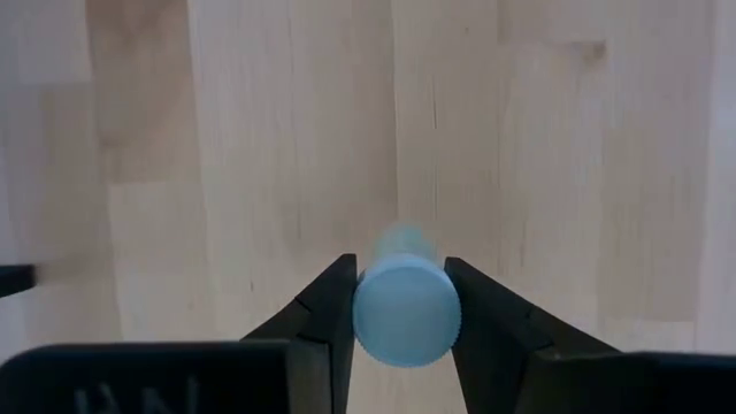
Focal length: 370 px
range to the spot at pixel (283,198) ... 0.18 metres
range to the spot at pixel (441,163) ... 0.17 metres
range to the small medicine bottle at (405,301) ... 0.09 metres
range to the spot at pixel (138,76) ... 0.17 metres
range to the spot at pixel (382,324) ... 0.09 metres
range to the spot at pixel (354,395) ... 0.18 metres
